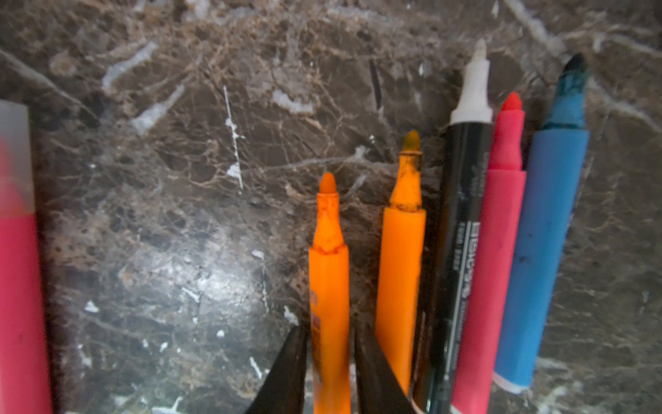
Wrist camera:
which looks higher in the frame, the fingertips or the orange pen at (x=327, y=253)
The orange pen at (x=327, y=253).
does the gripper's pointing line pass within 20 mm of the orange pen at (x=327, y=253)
No.
